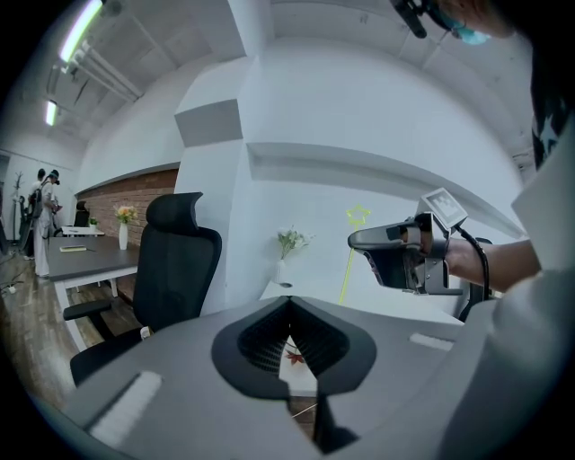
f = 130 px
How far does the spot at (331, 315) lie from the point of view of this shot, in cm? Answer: Approx. 7 cm
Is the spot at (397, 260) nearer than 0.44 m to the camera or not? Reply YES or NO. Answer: YES
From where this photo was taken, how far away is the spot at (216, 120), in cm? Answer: Approx. 54 cm
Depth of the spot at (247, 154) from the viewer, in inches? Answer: Approx. 27 in
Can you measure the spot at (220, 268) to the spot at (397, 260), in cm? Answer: Approx. 65 cm
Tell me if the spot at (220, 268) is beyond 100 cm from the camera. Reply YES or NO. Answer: NO
